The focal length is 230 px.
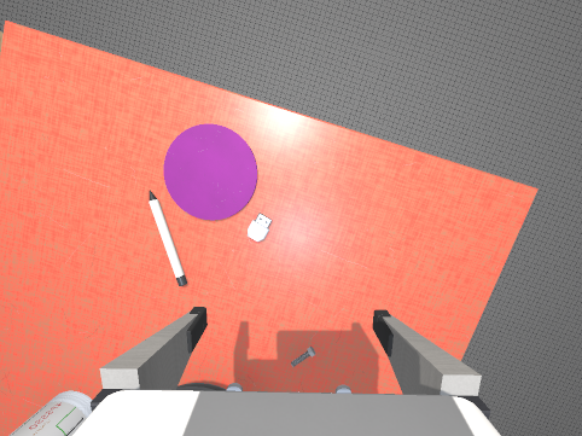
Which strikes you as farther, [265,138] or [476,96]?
[476,96]

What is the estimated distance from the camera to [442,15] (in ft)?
3.385

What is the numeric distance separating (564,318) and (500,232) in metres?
1.516

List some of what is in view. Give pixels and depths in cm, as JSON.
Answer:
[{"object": "plug", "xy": [259, 227], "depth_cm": 24.6}, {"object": "coaster", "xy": [210, 172], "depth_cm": 24.5}, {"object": "bolt", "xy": [303, 356], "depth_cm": 26.1}, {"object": "pen", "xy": [167, 239], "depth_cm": 24.8}]

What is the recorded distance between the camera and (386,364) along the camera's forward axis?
0.267 m

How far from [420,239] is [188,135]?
26.6cm

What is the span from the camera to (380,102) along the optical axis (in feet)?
3.516

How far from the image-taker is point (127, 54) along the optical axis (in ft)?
3.522

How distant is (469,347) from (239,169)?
150.8 centimetres

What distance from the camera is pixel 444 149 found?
1086mm

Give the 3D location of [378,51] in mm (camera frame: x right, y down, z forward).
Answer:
(382, -727, 1051)

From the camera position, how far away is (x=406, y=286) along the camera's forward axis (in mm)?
257

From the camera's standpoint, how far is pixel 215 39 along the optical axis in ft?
3.476

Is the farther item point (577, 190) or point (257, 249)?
point (577, 190)

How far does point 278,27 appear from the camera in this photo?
1049mm

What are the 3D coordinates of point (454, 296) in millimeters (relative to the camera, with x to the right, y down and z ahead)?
(179, 86, 257)

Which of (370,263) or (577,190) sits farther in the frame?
(577,190)

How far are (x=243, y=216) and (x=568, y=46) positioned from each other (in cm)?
163.1
